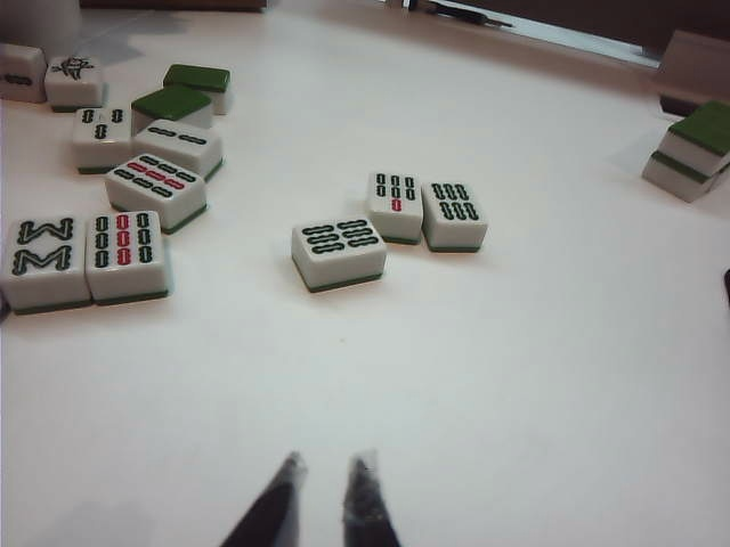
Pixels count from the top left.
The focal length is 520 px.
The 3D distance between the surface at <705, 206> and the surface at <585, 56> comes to 12 inches.
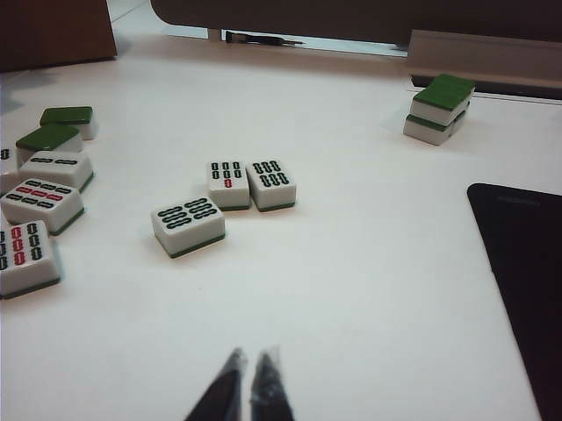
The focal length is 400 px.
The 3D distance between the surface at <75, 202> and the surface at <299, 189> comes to 7 inches.
